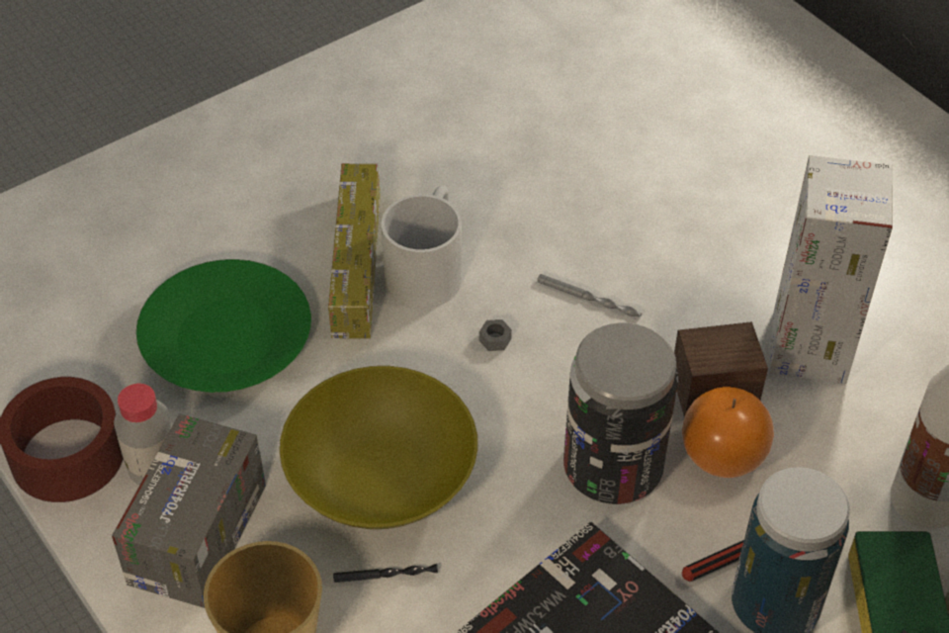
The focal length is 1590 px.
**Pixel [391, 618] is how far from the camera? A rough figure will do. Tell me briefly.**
It's roughly 1.3 metres from the lens.

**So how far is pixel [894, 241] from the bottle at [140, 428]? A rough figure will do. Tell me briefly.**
Approximately 0.7 metres.

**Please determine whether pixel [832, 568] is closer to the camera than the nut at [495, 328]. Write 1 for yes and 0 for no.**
1

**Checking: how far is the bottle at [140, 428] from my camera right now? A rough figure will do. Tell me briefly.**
Looks like 1.3 metres.

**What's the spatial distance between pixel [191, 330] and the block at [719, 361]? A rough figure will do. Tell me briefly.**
Just about 0.5 metres.

